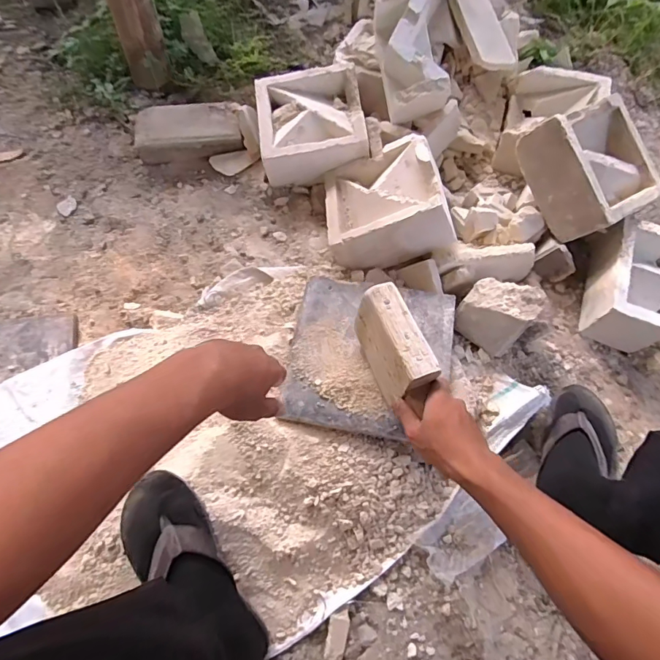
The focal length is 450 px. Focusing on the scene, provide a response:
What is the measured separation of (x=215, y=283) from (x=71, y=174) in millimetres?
433

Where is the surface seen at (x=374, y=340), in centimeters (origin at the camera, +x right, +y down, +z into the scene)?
(6.2, 1.5, 62.2)

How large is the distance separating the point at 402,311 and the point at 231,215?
0.457 metres

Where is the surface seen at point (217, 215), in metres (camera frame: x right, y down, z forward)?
(-0.220, -0.226, 0.890)

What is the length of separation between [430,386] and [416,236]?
283 millimetres

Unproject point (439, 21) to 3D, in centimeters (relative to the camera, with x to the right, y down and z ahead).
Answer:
(23.5, -66.5, 97.8)

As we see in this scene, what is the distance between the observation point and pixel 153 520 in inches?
22.40

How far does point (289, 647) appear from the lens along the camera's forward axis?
0.586 meters

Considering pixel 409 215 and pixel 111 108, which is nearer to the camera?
pixel 409 215

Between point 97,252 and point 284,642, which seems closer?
point 284,642

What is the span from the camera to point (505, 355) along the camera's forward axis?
0.779 m

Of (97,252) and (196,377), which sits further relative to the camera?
(97,252)

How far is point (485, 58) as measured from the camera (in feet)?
3.019

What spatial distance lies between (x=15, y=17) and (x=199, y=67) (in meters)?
0.581

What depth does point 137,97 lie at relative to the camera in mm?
1001

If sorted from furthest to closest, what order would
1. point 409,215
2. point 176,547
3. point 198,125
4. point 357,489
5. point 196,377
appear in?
point 198,125
point 409,215
point 357,489
point 176,547
point 196,377

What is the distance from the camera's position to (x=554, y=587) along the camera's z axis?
1.227 ft

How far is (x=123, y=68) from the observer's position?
100.8 centimetres

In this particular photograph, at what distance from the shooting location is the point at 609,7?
110.6 cm

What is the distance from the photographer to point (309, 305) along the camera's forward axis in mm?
733

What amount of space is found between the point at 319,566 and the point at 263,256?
1.687ft

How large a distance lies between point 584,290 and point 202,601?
0.798 meters

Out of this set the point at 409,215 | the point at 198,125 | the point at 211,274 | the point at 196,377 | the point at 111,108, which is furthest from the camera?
the point at 111,108
